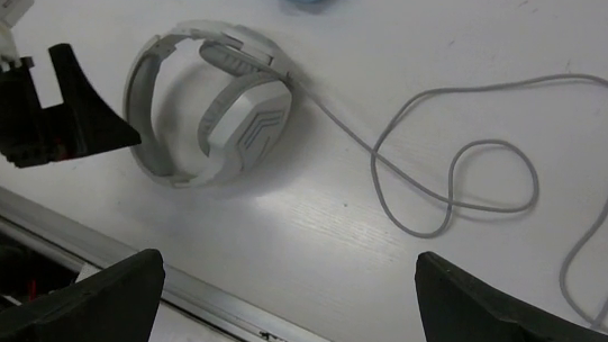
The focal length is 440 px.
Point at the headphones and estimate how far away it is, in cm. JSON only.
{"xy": [243, 122], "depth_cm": 43.3}
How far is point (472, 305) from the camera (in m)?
0.099
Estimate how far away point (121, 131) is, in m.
0.440
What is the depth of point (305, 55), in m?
0.535
